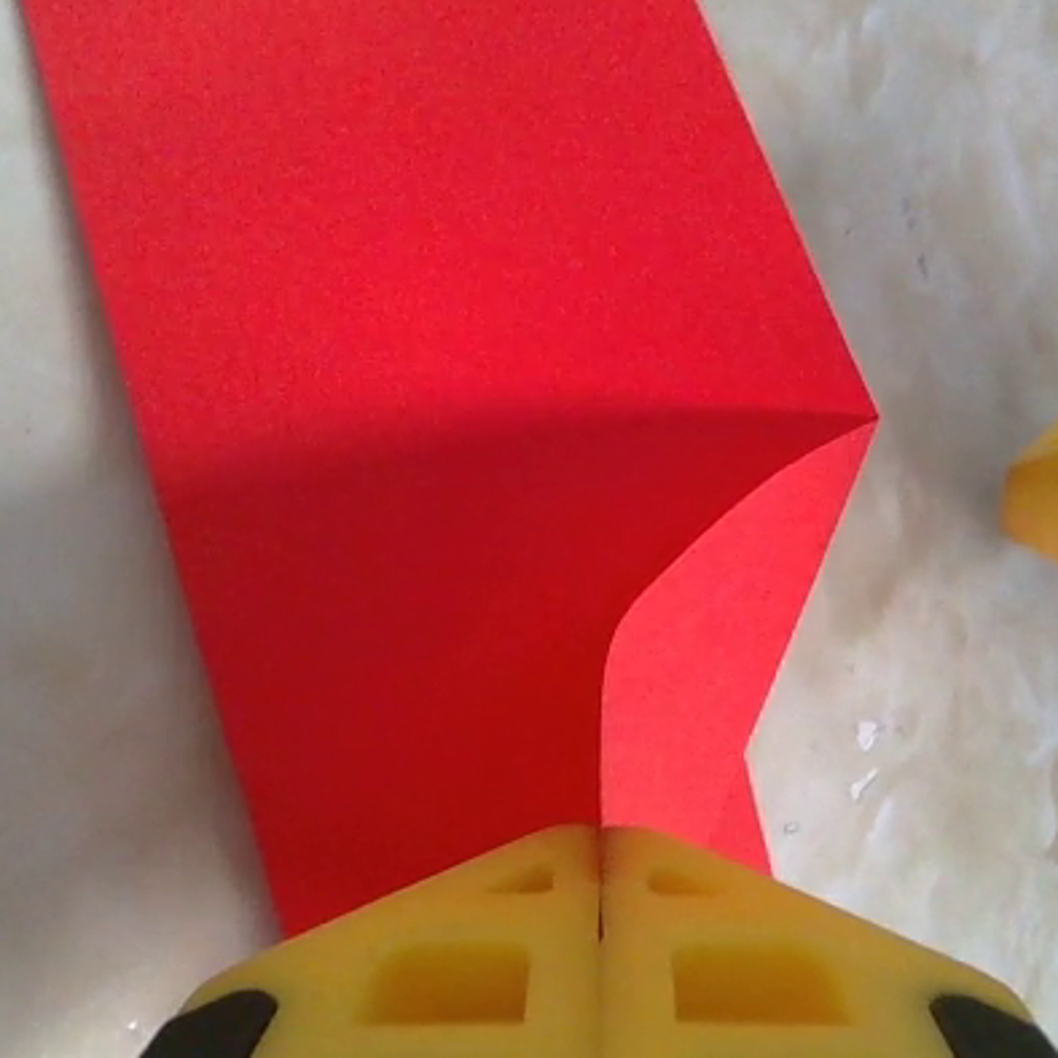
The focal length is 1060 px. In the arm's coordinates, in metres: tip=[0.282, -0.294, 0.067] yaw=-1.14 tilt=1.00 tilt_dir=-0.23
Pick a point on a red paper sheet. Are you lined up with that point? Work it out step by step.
Red paper sheet: pixel (492, 379)
Going straight down, the gripper lands at: (314, 855)
Gap right in the image ~ 0.021 m
Gap up in the image ~ 0.066 m
Image right, in the arm's axes = (cos(yaw), sin(yaw)) = (cos(-1.14), sin(-1.14)) = (0.418, -0.909)
Image up, in the arm's axes = (-sin(yaw), cos(yaw)) = (0.909, 0.418)
Move = gap right * image right + gap up * image up = 0.021 * (0.418, -0.909) + 0.066 * (0.909, 0.418) = (0.069, 0.008) m
New position = tip + move = (0.282, -0.294) + (0.069, 0.008) = (0.351, -0.286) m
Length of the move = sqrt(0.069**2 + 0.008**2) = 0.069 m
Lined up (within 0.02 m)? 0.069 >= 0.02, so no
